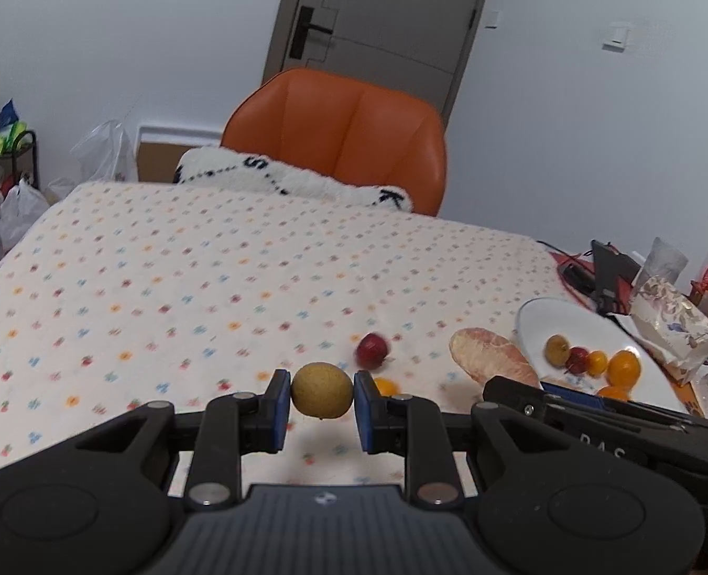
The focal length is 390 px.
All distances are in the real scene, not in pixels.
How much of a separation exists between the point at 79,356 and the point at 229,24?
1.555 metres

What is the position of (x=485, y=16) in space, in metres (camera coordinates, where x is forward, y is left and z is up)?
(1.409, -0.636, 1.245)

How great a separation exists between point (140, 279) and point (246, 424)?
22.8 centimetres

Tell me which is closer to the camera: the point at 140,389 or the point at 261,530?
the point at 261,530

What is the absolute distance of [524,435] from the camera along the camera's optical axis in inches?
3.35

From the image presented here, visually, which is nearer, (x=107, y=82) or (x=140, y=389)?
(x=140, y=389)

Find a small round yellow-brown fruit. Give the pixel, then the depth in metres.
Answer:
[321,389], 0.144 metres

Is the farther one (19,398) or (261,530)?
(19,398)

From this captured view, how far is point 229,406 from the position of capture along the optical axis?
0.094 meters

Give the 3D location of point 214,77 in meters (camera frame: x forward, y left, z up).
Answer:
(1.361, 0.560, 0.867)

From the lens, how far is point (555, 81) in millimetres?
1094

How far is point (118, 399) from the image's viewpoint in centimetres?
18.2

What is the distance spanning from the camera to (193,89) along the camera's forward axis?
4.459 feet

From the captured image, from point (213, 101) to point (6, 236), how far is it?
98.8 cm

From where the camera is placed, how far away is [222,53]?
51.65 inches

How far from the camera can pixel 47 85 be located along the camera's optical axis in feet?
3.591

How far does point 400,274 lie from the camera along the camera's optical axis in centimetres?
39.6

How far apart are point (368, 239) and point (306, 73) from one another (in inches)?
21.93
